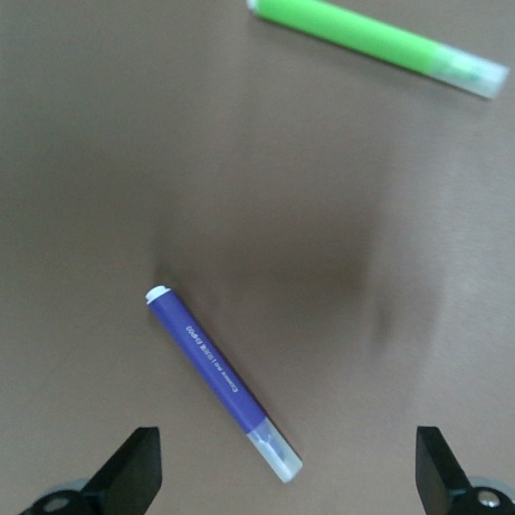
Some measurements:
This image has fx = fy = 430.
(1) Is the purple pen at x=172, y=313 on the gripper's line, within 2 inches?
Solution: nope
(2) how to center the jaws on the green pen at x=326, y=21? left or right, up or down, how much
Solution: right by 0.6 inches, up by 7.1 inches
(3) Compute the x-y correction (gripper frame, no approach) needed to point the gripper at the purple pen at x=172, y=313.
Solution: left by 2.7 inches, up by 1.3 inches
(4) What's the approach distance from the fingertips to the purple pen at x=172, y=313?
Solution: 3.1 inches
